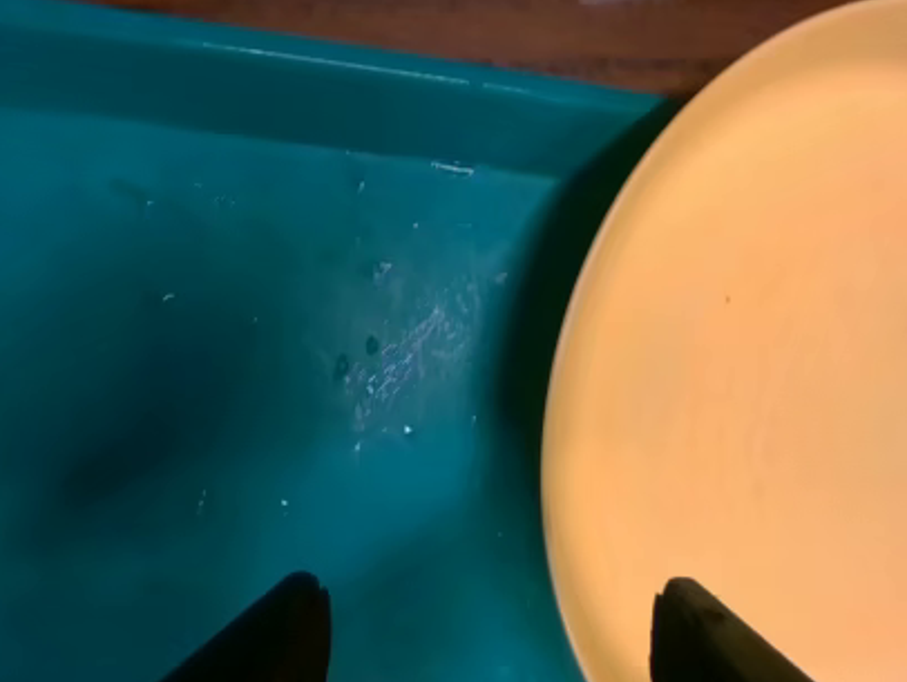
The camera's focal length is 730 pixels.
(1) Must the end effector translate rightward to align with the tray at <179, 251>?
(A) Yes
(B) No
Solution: B
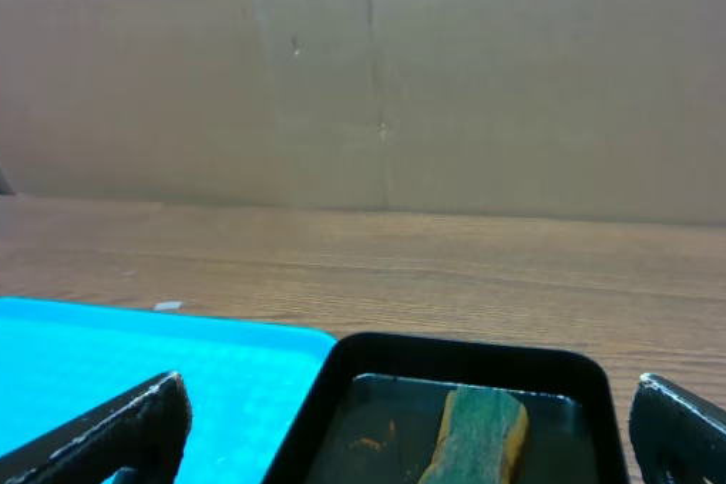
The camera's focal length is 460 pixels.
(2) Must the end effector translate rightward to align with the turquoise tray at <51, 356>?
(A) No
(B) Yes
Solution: A
